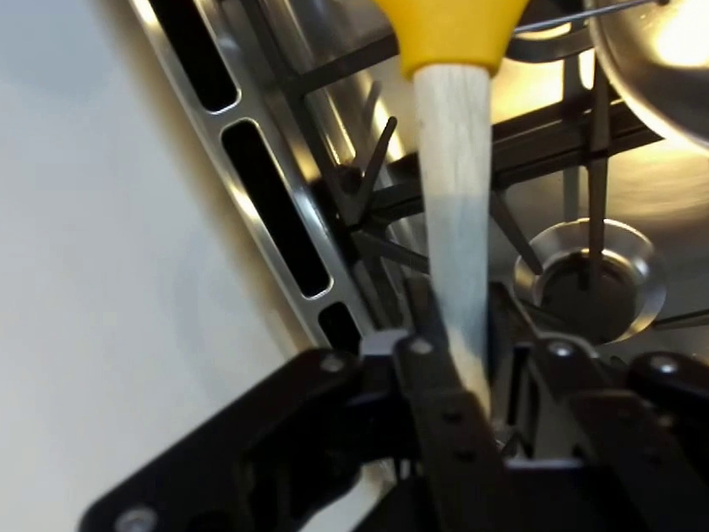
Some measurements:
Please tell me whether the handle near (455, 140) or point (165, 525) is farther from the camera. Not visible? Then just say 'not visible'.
The handle near (455, 140) is farther.
